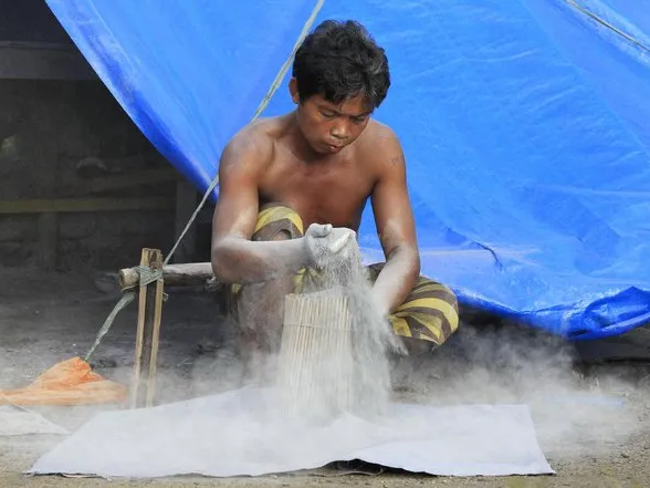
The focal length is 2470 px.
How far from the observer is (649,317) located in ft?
26.2

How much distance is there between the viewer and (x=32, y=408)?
7.32 meters

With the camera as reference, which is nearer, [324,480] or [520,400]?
[324,480]

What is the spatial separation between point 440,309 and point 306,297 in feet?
2.41

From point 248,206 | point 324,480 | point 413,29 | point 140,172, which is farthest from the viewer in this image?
point 140,172

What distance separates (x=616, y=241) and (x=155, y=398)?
2034 mm

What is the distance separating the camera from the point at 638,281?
324 inches

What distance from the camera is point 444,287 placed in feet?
23.7

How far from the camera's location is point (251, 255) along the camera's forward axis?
21.6ft

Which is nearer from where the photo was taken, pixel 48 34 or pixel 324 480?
pixel 324 480

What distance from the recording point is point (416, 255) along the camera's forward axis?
714cm

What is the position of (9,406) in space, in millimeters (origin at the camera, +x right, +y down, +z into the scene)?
(-927, 478, 7254)

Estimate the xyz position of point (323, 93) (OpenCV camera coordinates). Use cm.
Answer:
(0, -41, 669)

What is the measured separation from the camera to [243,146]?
7156 mm

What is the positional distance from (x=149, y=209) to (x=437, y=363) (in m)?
3.60

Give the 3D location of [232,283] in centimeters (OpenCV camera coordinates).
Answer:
(-26, 11, 691)

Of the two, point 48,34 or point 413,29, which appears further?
point 48,34

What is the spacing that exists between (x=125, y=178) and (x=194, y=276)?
14.4ft

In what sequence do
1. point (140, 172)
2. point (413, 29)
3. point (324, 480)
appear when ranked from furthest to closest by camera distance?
point (140, 172), point (413, 29), point (324, 480)

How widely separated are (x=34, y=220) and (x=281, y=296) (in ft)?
15.9

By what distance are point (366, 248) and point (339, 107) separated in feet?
6.64

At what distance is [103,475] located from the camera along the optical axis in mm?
5836

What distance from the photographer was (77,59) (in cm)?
1001
